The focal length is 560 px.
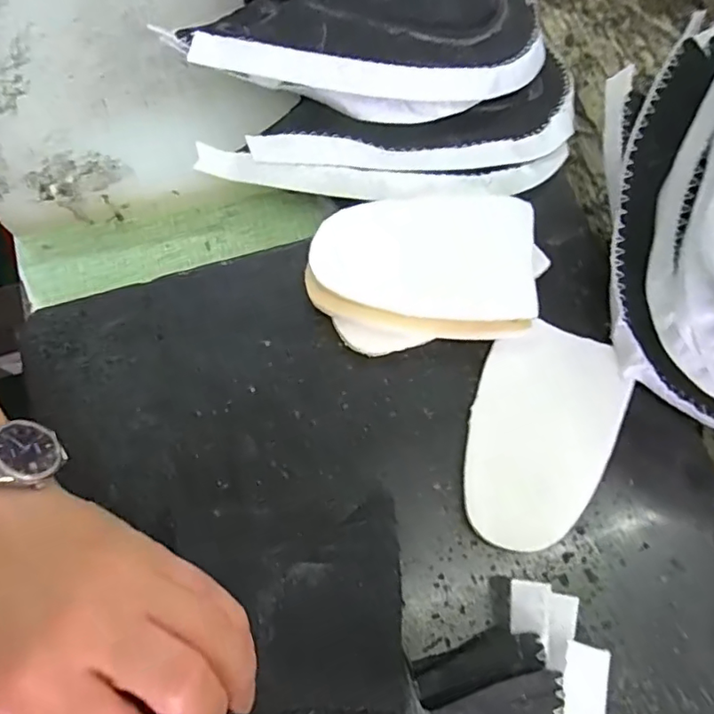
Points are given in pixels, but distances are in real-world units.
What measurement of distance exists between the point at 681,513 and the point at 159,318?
0.888ft

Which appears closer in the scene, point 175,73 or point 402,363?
point 402,363

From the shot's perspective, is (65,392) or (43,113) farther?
(43,113)

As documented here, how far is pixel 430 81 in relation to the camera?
0.984ft

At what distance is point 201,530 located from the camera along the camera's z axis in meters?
0.249

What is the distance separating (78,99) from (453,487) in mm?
310

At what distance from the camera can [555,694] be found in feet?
0.707

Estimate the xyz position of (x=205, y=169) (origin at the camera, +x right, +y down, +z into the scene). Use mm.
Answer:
(-86, -106, 316)

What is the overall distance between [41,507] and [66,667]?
64mm

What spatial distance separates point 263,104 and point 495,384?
0.699ft

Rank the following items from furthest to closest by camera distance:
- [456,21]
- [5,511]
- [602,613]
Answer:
[456,21] > [602,613] > [5,511]

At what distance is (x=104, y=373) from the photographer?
276 millimetres

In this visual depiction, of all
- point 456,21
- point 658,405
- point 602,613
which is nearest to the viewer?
point 602,613

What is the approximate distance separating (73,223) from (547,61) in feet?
0.988

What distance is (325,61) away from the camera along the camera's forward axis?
0.292 meters

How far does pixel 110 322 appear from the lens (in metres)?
0.286

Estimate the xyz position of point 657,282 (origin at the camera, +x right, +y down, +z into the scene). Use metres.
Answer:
(0.134, -0.033, 0.250)

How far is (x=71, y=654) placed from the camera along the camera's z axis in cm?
17.2

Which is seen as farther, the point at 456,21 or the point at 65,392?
the point at 456,21

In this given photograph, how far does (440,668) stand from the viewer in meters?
0.232

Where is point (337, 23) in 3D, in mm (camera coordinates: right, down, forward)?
(-11, -189, 318)

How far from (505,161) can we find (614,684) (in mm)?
259

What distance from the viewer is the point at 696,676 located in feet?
0.781
